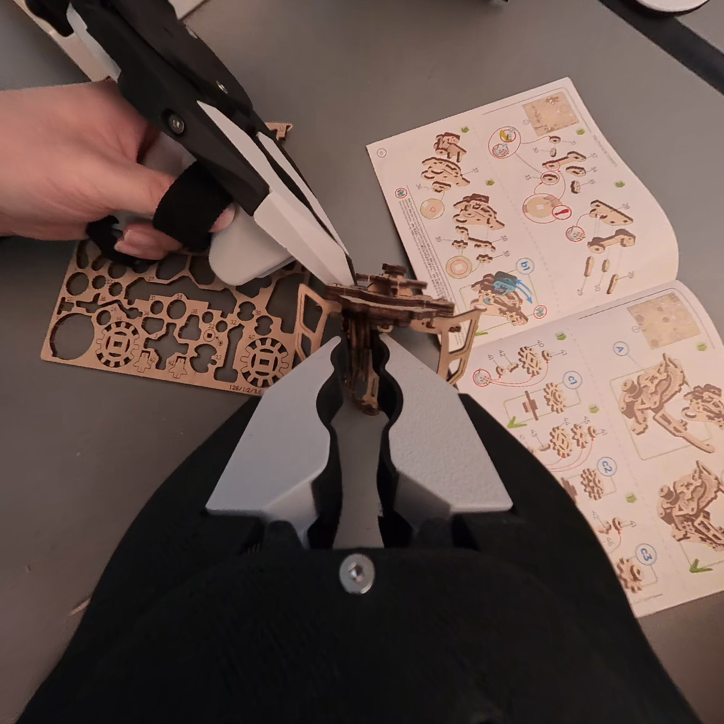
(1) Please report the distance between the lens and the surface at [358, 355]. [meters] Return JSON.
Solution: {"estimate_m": 0.143}
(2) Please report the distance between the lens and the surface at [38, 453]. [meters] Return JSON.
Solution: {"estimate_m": 0.188}
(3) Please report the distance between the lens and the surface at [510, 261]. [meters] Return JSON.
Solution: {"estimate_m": 0.176}
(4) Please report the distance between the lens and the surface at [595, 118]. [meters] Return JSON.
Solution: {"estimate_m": 0.194}
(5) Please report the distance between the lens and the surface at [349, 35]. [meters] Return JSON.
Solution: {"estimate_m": 0.219}
